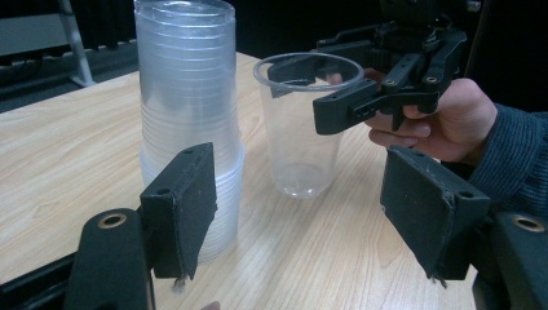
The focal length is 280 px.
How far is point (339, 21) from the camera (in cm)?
100.2
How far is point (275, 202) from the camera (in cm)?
29.3
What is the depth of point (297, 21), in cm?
107.7
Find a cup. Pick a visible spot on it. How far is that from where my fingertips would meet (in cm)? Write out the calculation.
Where the fingertips would meet: at (297, 173), depth: about 11.4 cm
Cup: at (299, 76), depth: about 21.8 cm
Ahead = object depth - fingertip depth = 21.8 - 11.4 = 10.4 cm
Right of the fingertips: about 1.0 cm
Down from the fingertips: about -6.8 cm
Total distance = sqrt(ahead^2 + right^2 + down^2) = sqrt(10.4^2 + 1.0^2 + (-6.8)^2) = 12.5 cm
